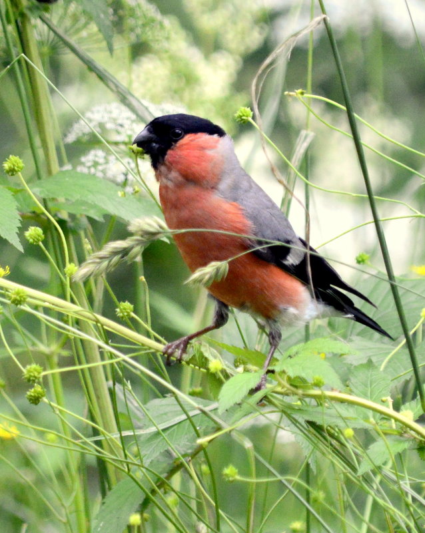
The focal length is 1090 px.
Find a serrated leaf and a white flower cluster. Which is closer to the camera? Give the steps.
Serrated leaf: pixel (95, 194), depth ≈ 46.3 cm
White flower cluster: pixel (106, 124), depth ≈ 55.0 cm
Depths: 46.3 < 55.0
Answer: serrated leaf
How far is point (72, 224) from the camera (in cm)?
49.9
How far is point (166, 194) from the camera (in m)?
0.542
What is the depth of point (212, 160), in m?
0.564
